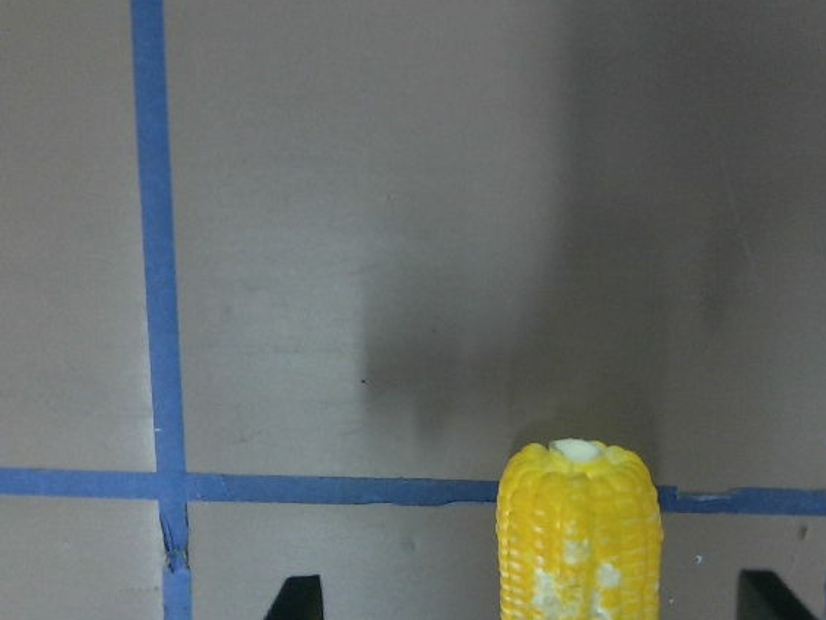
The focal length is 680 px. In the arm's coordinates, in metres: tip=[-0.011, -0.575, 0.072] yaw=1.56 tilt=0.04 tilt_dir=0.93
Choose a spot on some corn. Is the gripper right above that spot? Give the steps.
Corn: pixel (579, 532)
Going straight down, the gripper lands at: (510, 522)
Error right in the picture ~ 0.018 m
Error up in the picture ~ 0.001 m
Picture right, in the arm's axes = (cos(yaw), sin(yaw)) = (cos(1.56), sin(1.56)) = (0.011, 1.000)
Picture up, in the arm's axes = (-sin(yaw), cos(yaw)) = (-1.000, 0.011)
Move = error right * picture right + error up * picture up = 0.018 * (0.011, 1.000) + 0.001 * (-1.000, 0.011) = (-0.001, 0.018) m
Goal = tip + move = (-0.011, -0.575) + (-0.001, 0.018) = (-0.012, -0.557) m
Distance to move = sqrt((-0.001)**2 + 0.018**2) = 0.018 m
Lined up (within 0.02 m)? 0.018 < 0.02, so yes
